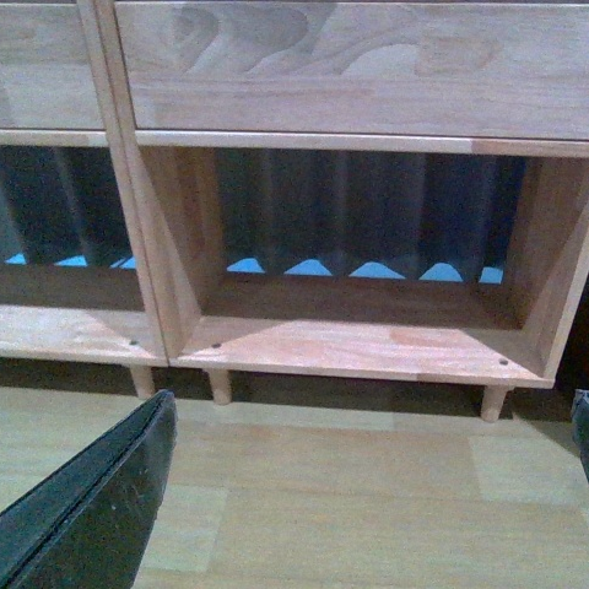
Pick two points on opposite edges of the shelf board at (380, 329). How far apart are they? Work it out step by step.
Real span ≈ 54.9 cm
Opposite edges: (200, 319), (521, 337)
Span in the image = √((521 - 200)² + (337 - 319)²) = 322 px
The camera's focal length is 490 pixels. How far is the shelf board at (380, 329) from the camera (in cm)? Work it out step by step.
Depth = focal length × real span / span in the image = 490 × 54.9 / 322 = 83.5 cm
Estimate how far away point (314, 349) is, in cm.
80.1
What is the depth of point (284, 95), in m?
0.53
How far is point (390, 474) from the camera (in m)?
0.72
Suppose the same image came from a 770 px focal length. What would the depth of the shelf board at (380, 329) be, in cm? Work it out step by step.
Depth = focal length × real span / span in the image = 770 × 54.9 / 322 = 131.3 cm
